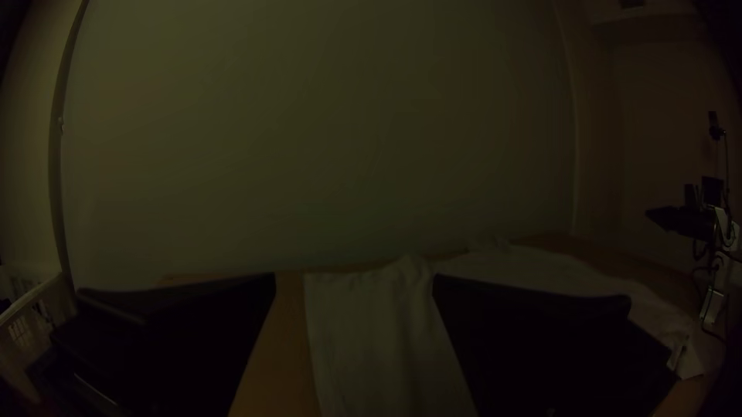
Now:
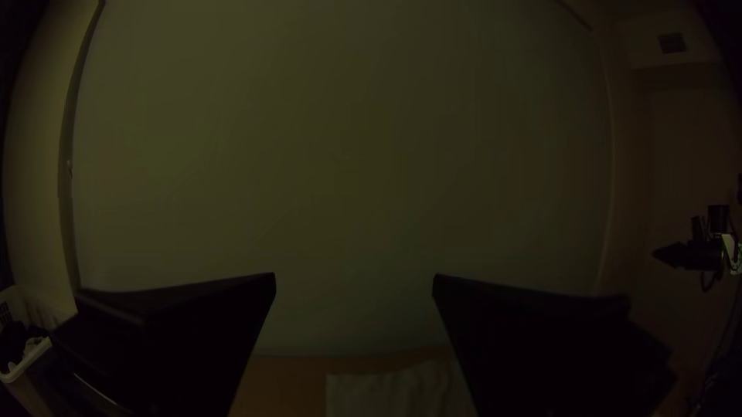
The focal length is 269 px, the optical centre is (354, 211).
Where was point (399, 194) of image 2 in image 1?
[360, 103]
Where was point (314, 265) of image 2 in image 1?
[287, 168]
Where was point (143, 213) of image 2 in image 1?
[131, 138]
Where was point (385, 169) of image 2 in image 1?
[346, 81]
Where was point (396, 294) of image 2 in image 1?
[367, 199]
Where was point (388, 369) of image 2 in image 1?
[366, 270]
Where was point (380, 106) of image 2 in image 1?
[339, 33]
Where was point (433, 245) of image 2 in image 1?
[397, 149]
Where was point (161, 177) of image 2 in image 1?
[150, 103]
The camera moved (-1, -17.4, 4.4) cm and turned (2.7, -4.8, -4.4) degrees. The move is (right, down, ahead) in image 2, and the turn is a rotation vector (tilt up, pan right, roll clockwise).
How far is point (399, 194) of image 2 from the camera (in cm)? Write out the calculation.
Match in image 1: (360, 103)
Lens distortion: too large to triangulate
Depth ≈ 51.0 cm
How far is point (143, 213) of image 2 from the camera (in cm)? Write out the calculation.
Match in image 1: (131, 138)
Lens distortion: too large to triangulate
Depth ≈ 40.4 cm
